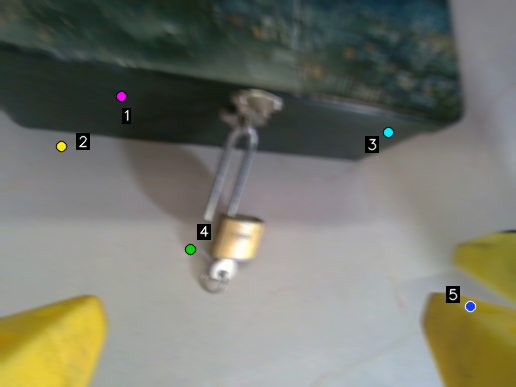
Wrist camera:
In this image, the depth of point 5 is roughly 8 cm.
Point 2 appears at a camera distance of 18 cm.
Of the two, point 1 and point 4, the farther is point 4.
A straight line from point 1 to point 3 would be 15 cm long.
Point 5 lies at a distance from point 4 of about 15 cm.
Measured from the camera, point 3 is 19 cm away.
